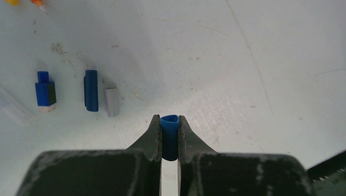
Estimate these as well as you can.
By my estimate, the small blue pen cap at column 169, row 136 is 4.5 inches from the camera.
At its longest, the stub at column 44, row 92 measures roughly 1.6 inches.
The distance between the camera and the stub at column 44, row 92 comes out to 6.6 inches.
